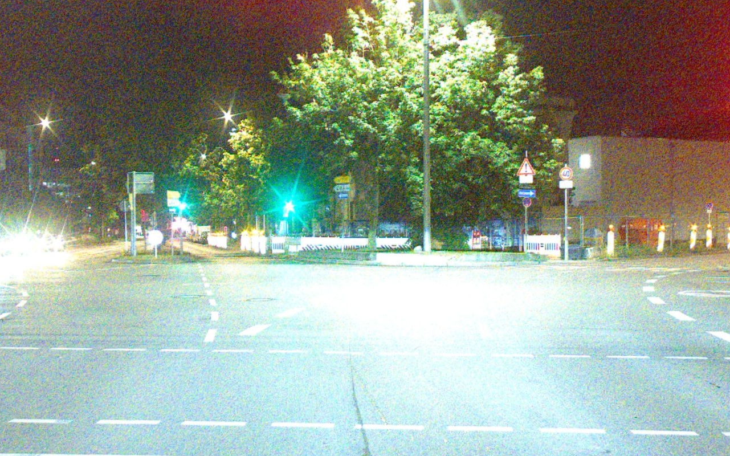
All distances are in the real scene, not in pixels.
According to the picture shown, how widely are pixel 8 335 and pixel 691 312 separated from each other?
11.3 meters

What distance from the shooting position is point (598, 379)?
9387mm

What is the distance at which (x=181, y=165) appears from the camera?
60.3m

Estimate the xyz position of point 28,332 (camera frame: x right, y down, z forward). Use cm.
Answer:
(-500, 148, 1365)

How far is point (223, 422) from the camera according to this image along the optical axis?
24.0 ft

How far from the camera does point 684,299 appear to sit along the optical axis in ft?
60.4

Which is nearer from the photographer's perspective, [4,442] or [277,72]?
[4,442]

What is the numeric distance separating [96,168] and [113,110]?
3829mm

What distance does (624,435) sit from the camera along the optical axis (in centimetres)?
685

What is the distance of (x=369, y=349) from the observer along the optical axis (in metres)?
11.7

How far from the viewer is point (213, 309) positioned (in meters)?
17.5

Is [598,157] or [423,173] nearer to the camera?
[423,173]

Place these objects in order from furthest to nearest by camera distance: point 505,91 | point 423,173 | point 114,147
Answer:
point 114,147
point 423,173
point 505,91

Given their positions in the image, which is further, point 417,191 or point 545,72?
point 545,72

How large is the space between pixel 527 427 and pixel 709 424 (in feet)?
4.91

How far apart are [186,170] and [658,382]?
55709 millimetres

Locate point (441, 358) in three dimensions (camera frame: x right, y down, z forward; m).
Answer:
(0.91, 1.48, 10.90)

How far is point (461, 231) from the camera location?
1929 inches

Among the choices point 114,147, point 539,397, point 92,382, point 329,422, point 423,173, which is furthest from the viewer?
point 114,147

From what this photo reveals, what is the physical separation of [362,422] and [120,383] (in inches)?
120

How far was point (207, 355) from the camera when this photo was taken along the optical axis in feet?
36.7

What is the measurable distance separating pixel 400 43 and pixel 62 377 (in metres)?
35.3

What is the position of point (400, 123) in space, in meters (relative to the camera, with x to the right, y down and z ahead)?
(1.58, -4.38, 40.65)
